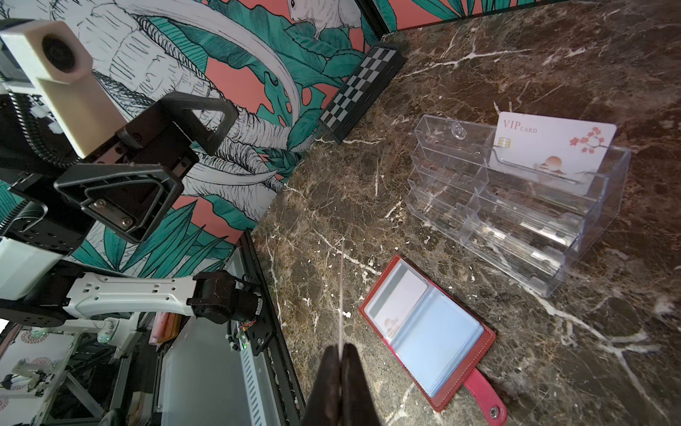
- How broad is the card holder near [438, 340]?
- Roughly 101 mm.
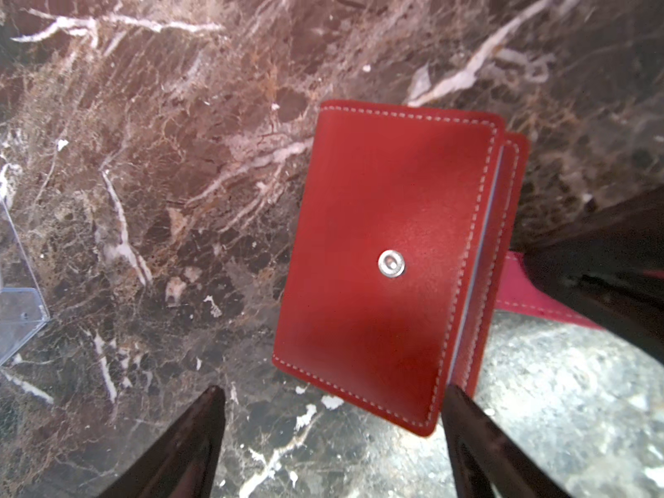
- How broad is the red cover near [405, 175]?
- Roughly 75 mm.
